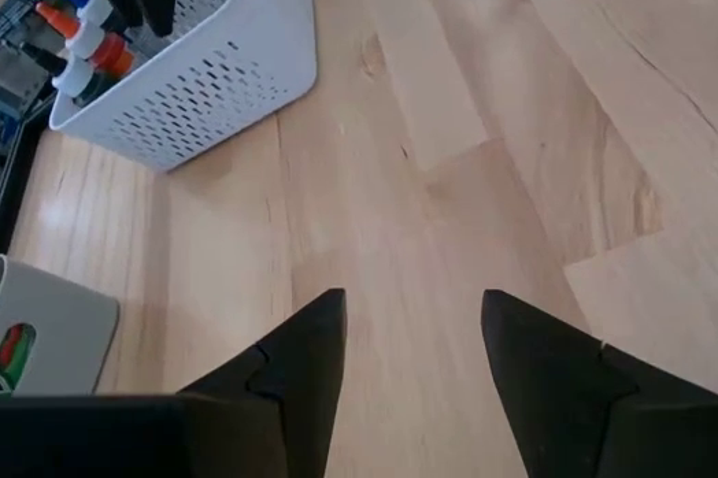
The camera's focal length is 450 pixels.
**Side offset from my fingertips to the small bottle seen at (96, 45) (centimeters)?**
For the small bottle seen at (96, 45): 22.7 cm to the left.

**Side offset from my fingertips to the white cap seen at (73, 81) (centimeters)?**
For the white cap seen at (73, 81): 22.9 cm to the left.

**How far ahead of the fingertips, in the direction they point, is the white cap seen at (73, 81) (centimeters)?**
About 23.7 cm.

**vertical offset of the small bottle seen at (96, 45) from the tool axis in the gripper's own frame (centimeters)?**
The up/down offset of the small bottle seen at (96, 45) from the tool axis, in the gripper's own frame, is 7.7 cm up.

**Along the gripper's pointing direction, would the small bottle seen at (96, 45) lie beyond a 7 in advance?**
Yes.

